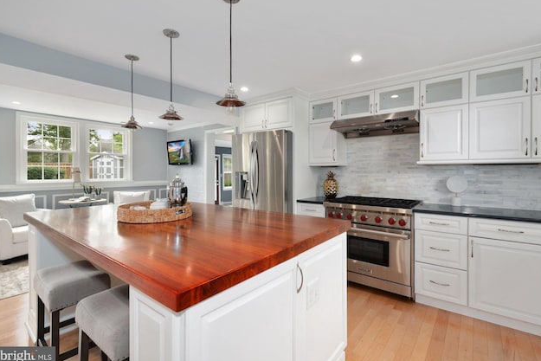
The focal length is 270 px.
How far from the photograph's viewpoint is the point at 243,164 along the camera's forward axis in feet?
13.2

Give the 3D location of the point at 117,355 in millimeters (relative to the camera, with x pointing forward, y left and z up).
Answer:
(1058, 596, -681)

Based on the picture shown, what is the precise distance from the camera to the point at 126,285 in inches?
55.7

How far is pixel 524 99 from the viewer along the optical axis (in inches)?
94.4

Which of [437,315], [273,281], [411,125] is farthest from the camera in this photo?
[411,125]

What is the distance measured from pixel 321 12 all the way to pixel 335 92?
1.71 meters

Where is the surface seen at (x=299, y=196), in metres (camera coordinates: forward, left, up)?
(3.71, -0.40, -0.21)

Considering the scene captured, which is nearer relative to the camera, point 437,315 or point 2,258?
point 437,315

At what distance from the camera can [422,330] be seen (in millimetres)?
2251

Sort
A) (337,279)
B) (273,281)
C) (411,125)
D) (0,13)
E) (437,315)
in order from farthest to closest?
(411,125)
(437,315)
(0,13)
(337,279)
(273,281)

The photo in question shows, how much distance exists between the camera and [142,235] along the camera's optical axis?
134 centimetres

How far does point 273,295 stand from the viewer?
111 centimetres

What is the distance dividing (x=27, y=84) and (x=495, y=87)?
4402mm

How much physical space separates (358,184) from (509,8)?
2.29 m

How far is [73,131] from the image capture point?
5.55 metres

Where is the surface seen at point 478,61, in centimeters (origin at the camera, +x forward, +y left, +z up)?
(258, -199, 114)

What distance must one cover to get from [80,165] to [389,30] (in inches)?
237

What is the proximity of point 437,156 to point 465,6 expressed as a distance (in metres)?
1.44

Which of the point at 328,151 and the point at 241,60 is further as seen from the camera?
the point at 328,151

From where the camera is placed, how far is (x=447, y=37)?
2227 mm

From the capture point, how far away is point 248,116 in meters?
4.13

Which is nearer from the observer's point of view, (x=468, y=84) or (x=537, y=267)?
(x=537, y=267)

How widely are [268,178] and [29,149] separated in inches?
181
